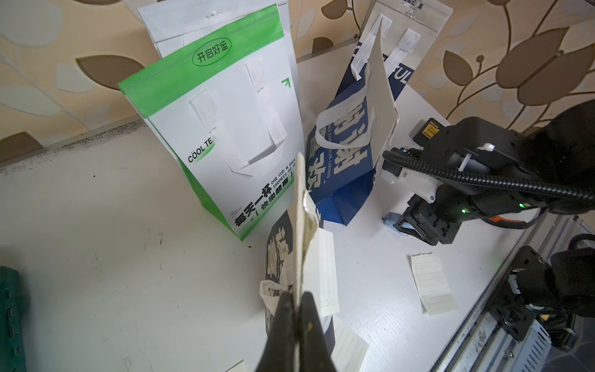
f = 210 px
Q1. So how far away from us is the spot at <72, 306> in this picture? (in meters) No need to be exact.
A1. The depth is 0.31 meters.

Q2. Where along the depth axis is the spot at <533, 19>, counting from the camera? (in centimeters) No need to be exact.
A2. Around 46 centimeters.

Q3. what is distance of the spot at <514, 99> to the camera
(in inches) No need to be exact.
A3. It's roughly 21 inches from the lens.

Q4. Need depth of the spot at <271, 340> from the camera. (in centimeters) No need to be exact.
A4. 7 centimeters from the camera.

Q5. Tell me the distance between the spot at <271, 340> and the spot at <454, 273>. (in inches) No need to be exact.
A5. Around 20 inches.

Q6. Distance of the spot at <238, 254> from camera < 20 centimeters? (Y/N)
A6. N.

